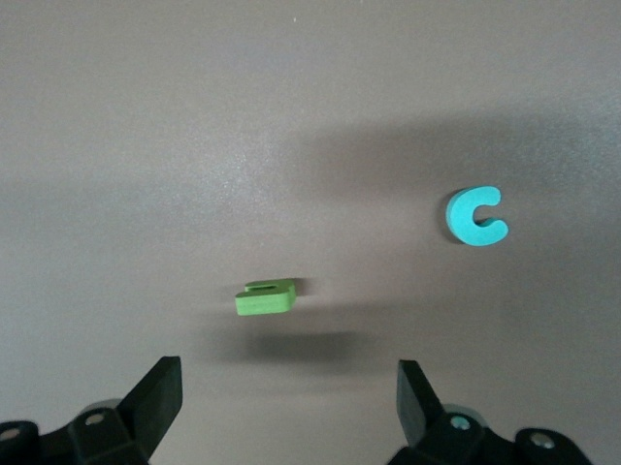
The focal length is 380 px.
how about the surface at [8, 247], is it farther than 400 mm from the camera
No

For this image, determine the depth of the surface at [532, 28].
147 mm

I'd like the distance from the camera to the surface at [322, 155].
165 mm

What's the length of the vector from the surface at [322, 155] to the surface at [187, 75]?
70 mm

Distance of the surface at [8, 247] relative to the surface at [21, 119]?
65 mm

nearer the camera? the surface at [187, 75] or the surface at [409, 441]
The surface at [409, 441]

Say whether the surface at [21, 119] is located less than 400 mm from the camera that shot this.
Yes

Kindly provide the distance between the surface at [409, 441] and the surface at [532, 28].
162 mm

